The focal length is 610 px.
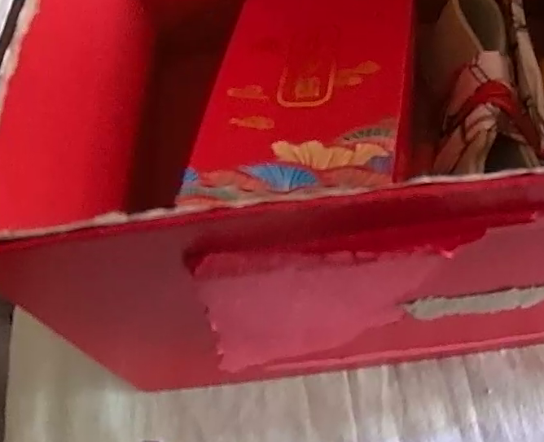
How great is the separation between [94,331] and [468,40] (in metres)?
0.184

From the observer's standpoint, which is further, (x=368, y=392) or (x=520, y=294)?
(x=368, y=392)

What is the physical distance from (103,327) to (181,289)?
36mm

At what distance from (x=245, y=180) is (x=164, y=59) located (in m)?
0.127

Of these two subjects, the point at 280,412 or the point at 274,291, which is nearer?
the point at 274,291

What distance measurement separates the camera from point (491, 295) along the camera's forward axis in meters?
0.164

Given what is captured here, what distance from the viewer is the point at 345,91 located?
233 mm

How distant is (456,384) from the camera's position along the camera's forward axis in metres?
0.214

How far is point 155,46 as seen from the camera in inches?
12.06

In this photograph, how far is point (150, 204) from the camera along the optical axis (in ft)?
0.878

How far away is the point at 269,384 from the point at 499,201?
138mm

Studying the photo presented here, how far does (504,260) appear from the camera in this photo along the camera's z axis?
14.3cm

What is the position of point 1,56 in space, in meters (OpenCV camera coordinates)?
(-0.197, -0.122, 0.396)

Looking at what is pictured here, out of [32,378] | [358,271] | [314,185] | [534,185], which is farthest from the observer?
[32,378]

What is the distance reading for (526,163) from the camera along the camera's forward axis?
22.0cm

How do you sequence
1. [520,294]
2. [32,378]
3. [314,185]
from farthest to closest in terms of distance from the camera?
[32,378], [314,185], [520,294]

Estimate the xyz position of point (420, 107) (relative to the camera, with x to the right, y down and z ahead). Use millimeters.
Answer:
(66, -53, 266)

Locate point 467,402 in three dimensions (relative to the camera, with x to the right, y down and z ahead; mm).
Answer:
(72, 67, 210)

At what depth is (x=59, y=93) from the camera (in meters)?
0.187

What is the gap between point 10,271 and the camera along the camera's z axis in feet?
0.451

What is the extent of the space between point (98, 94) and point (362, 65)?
0.104 m

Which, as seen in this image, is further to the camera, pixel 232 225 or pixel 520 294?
pixel 520 294
